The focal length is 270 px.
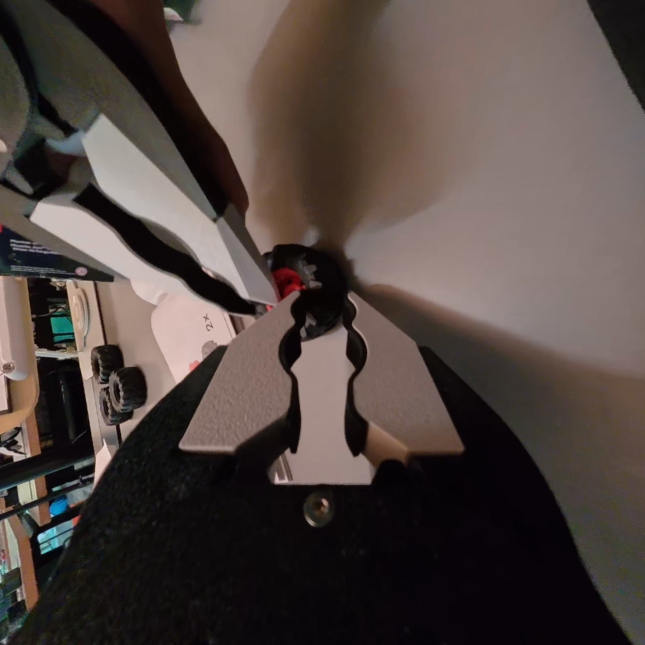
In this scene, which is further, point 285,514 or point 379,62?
point 379,62

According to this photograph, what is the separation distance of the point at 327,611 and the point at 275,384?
0.05 meters

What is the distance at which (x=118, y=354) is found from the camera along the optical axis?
385mm

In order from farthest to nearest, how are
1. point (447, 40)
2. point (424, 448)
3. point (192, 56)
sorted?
point (192, 56)
point (447, 40)
point (424, 448)

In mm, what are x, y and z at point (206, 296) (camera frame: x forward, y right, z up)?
(141, -60, 14)

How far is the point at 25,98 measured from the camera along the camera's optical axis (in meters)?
0.07

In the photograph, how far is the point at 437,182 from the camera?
124mm

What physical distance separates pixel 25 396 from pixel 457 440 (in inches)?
19.24

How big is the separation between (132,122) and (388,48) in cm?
12.8

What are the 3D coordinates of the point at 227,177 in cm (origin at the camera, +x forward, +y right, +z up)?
(11.4, -4.0, 6.1)

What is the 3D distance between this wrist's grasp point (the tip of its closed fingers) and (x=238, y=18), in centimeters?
21.7

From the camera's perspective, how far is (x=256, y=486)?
55mm

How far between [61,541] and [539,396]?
2175 mm

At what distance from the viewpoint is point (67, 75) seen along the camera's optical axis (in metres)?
0.07

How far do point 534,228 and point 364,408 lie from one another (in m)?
0.10

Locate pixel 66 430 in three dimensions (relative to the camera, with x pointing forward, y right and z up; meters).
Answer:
(1.373, -1.300, -0.550)

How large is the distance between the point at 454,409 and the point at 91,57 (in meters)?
0.13

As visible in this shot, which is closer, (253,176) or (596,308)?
(596,308)

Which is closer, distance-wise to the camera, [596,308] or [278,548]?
[278,548]

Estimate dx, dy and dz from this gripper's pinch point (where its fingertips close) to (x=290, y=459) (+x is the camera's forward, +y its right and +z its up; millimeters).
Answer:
(43, -23, -113)

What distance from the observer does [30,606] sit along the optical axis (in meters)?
1.05

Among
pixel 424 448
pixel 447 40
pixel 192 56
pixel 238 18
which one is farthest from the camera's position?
pixel 192 56

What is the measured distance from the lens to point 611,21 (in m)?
0.09

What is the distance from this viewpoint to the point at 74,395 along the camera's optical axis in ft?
4.85

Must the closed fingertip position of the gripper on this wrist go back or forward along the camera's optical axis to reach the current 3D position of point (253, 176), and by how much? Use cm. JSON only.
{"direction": "forward", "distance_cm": 4.4}

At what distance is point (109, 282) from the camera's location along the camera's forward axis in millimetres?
402

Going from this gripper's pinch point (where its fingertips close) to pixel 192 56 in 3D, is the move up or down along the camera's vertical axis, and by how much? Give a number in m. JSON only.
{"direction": "up", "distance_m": 0.212}
